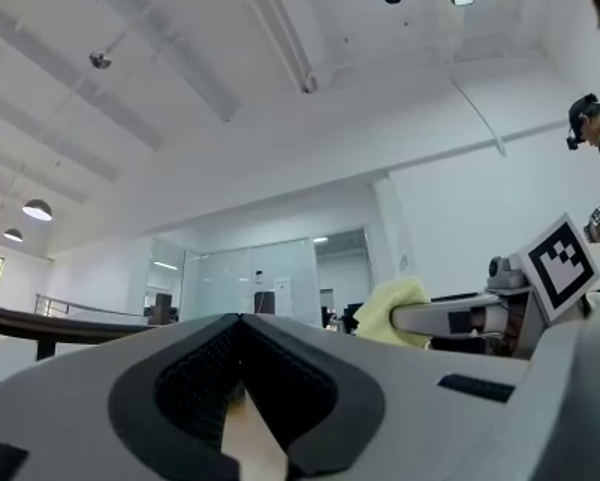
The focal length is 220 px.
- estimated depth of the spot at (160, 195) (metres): 2.96
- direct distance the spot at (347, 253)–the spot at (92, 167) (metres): 6.41
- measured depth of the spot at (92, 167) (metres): 3.16
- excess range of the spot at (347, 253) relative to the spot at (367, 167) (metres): 4.06
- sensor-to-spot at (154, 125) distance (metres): 2.92
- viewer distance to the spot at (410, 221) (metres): 1.91
